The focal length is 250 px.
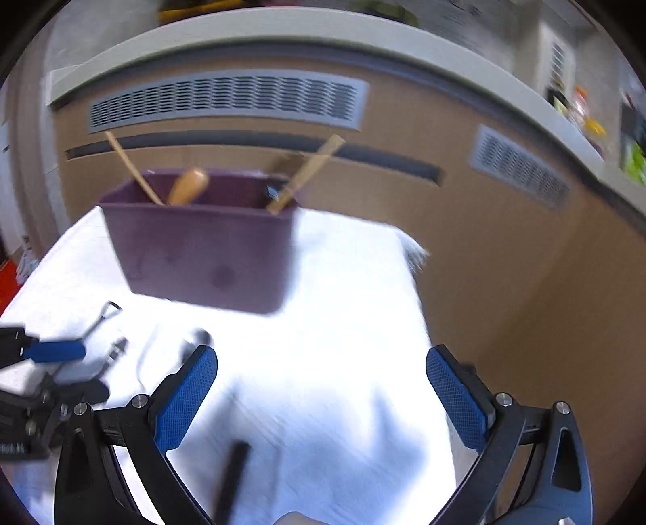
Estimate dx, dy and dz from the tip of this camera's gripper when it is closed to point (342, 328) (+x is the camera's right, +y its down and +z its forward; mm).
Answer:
(18, 14, 99)

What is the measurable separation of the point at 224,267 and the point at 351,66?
1.060ft

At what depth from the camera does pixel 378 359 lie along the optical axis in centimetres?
20.7

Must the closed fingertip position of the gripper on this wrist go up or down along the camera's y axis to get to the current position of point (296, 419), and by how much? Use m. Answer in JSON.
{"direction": "down", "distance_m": 0.067}

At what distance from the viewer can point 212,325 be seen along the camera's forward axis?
206 mm

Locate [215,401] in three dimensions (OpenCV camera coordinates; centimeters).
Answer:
(-7.8, 9.4, 15.4)

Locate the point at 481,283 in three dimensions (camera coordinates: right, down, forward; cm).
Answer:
(35.9, 2.1, 47.8)

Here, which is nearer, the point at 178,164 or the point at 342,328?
the point at 342,328

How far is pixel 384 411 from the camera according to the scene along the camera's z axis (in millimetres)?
169

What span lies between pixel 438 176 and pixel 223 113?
1.193 feet

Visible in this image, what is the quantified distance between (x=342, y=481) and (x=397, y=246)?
1.036ft

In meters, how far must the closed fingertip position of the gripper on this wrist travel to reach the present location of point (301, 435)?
0.079

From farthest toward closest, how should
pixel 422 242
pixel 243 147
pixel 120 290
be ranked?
pixel 422 242
pixel 243 147
pixel 120 290

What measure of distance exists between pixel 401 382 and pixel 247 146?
15.31 inches

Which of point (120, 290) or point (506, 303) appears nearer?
point (120, 290)

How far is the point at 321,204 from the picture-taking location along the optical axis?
0.405m

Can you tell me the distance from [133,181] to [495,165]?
0.519 m

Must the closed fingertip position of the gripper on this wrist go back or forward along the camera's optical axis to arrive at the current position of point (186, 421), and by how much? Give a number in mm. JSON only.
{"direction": "back", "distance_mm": 58}

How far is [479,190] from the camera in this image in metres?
0.354

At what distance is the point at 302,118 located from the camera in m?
0.318

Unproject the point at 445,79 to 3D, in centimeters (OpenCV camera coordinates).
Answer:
(18.5, -29.2, 25.1)

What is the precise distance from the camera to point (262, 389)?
0.556 ft

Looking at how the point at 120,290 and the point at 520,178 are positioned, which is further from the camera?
the point at 520,178

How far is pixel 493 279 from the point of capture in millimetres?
467

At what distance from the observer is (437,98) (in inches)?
10.78

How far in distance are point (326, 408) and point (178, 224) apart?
17.5cm

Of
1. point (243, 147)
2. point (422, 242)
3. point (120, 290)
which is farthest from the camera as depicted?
point (422, 242)
